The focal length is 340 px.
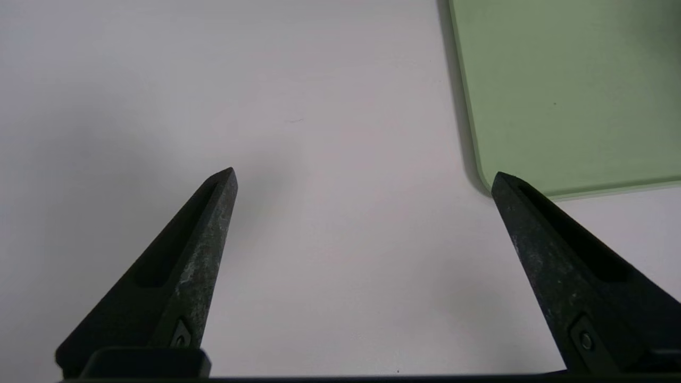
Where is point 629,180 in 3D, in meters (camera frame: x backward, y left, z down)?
(-0.304, -0.260, -0.012)

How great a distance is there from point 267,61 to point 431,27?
0.15 meters

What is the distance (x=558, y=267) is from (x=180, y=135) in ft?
0.92

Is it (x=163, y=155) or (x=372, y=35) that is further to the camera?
(x=372, y=35)

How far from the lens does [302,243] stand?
27.9 cm

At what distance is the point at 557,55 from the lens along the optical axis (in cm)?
31.7

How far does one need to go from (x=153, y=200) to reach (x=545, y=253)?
27.5cm

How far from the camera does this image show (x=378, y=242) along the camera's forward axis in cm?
28.4

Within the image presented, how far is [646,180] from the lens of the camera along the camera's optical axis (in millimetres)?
306

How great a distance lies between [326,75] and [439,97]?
0.10 m

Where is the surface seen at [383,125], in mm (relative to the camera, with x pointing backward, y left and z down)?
(-298, -38, -59)

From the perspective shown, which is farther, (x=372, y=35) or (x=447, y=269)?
(x=372, y=35)

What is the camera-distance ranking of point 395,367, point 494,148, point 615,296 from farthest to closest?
1. point 494,148
2. point 395,367
3. point 615,296

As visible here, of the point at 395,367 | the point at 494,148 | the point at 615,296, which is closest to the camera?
the point at 615,296

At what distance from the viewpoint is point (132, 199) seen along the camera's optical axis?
274 mm

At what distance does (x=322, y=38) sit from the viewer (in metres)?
0.30

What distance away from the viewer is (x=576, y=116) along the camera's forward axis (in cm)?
31.0

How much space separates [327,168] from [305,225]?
5.1 cm

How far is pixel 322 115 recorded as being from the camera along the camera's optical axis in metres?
0.29

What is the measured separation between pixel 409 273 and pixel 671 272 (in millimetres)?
234

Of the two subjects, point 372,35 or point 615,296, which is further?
point 372,35

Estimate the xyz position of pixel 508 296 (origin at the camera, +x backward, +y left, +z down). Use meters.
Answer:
(-0.286, -0.142, 0.086)

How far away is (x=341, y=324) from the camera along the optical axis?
10.75 inches
